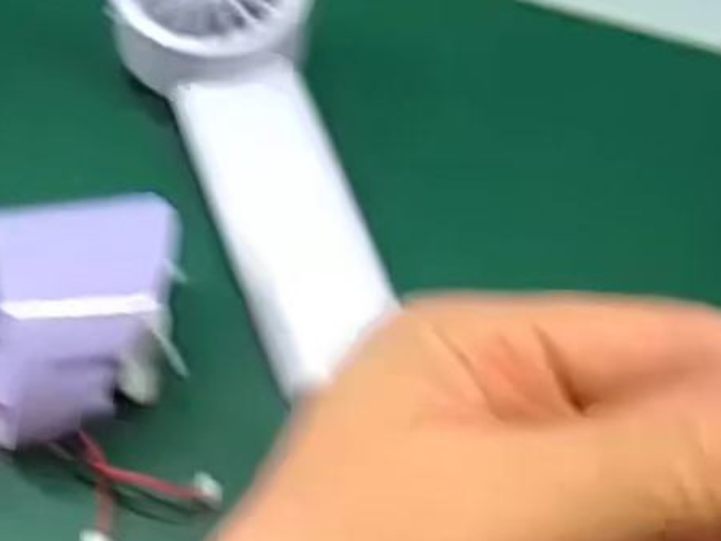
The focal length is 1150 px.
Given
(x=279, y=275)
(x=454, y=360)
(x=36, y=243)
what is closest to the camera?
(x=454, y=360)

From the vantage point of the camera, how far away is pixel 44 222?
29.3cm

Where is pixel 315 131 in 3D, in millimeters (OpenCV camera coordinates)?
(-15, -43, 360)

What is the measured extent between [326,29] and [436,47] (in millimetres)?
39

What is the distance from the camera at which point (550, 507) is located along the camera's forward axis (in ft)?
0.605

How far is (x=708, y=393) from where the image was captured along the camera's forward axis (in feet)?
0.624

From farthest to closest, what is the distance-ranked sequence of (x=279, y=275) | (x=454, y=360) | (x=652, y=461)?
(x=279, y=275)
(x=454, y=360)
(x=652, y=461)

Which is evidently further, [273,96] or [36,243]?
[273,96]

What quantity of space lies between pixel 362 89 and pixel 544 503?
0.254 m

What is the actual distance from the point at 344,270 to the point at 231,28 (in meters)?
0.085

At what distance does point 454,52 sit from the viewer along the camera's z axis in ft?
1.358

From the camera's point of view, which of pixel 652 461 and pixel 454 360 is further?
pixel 454 360

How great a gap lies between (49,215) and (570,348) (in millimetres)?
144

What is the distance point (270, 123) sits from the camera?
1.175 feet

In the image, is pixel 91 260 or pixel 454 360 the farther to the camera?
pixel 91 260

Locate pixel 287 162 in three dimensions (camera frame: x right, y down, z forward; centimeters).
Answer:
(-2.3, -3.3, 35.5)

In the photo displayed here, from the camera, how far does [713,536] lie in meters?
0.239

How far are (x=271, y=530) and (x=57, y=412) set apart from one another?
0.107 m

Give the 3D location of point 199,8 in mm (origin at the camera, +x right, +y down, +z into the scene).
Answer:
(-51, -82, 358)

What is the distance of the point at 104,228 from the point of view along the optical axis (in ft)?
0.977

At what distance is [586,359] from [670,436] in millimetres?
36

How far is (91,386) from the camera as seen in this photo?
29.3 cm

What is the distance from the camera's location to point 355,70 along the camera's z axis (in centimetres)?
41.4
